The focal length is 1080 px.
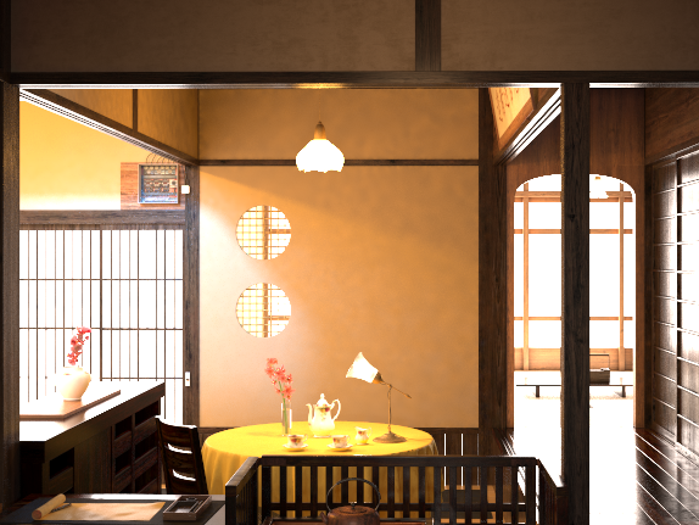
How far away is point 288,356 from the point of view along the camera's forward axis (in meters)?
8.31

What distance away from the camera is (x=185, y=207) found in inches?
328

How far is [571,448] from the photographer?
14.2 ft

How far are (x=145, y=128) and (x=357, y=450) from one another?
241 cm

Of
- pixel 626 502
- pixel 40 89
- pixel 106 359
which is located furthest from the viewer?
pixel 106 359

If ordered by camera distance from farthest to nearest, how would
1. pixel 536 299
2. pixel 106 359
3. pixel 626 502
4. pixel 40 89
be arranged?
pixel 536 299, pixel 106 359, pixel 626 502, pixel 40 89

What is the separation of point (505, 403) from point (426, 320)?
0.87 meters

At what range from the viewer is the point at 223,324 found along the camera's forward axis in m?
8.33

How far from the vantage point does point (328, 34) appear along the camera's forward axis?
4.38m

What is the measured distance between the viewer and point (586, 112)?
4.32 m

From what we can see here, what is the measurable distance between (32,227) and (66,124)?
0.83 meters

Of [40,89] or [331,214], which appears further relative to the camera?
[331,214]

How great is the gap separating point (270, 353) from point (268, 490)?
397cm

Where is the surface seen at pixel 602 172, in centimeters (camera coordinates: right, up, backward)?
(193, 69, -816)

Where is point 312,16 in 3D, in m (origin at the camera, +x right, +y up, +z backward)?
(-0.15, 1.00, -4.39)

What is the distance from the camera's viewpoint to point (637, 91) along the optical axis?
814cm

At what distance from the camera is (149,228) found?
27.5 ft

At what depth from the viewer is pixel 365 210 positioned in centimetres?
826

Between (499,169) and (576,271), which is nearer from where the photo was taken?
(576,271)

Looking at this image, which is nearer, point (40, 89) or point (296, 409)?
point (40, 89)

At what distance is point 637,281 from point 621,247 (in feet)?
13.9

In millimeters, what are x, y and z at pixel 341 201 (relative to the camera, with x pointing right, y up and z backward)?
(-59, 466, -8276)

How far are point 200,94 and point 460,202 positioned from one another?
217cm
